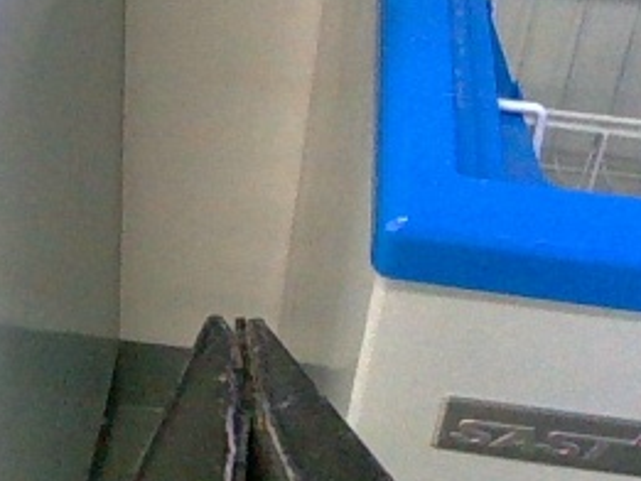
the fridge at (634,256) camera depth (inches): 11.3
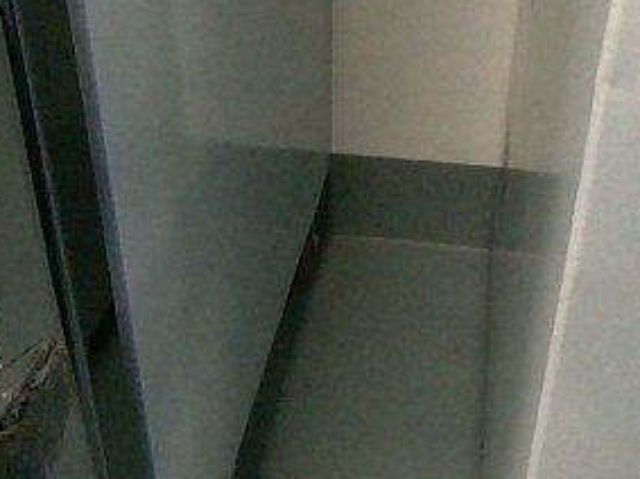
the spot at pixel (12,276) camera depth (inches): 13.2
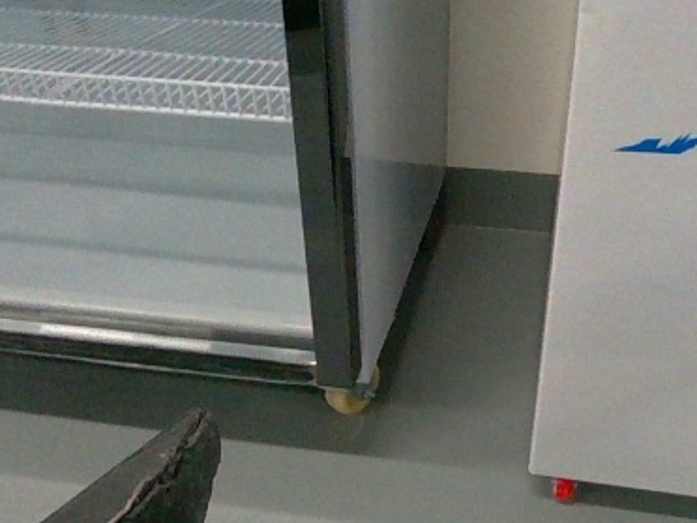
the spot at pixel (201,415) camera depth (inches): 4.0
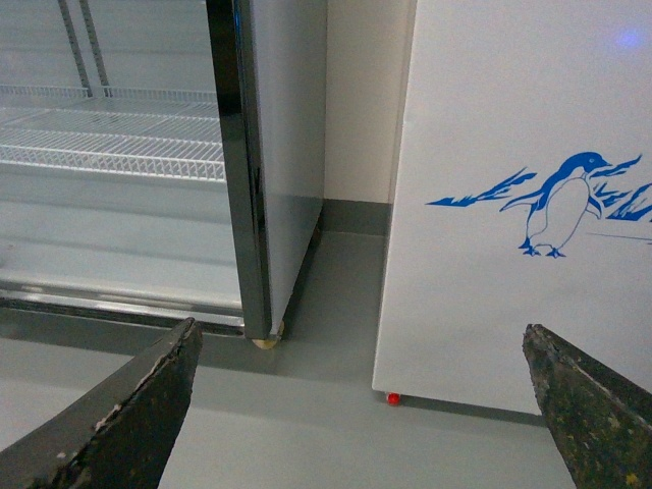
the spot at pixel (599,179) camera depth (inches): 15.6
